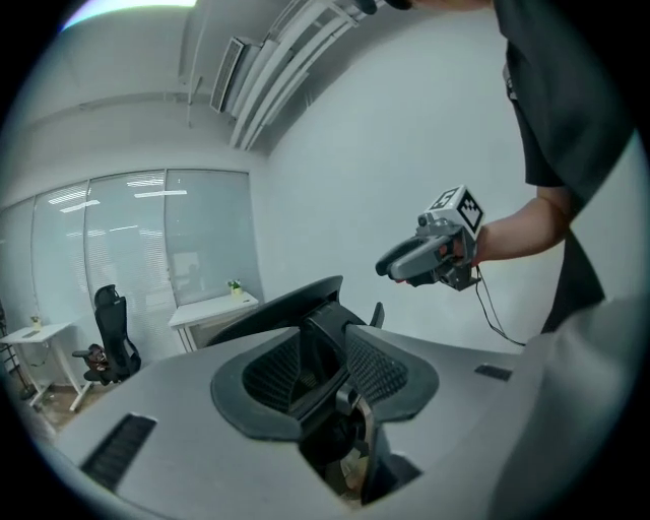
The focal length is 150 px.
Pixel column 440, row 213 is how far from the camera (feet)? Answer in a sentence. From where the picture was taken, pixel column 440, row 213 is about 0.7 feet away.
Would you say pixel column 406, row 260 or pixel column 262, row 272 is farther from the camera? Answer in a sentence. Depth comparison of pixel column 406, row 260 and pixel column 262, row 272: the farther is pixel column 262, row 272.
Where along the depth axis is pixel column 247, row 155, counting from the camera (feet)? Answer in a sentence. In this image, the depth of pixel column 247, row 155 is roughly 5.9 feet.
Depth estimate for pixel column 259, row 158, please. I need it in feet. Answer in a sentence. The distance between the lens and pixel column 259, row 158 is 6.3 feet.
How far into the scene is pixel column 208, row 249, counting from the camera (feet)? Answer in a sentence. Pixel column 208, row 249 is at a depth of 5.1 feet.
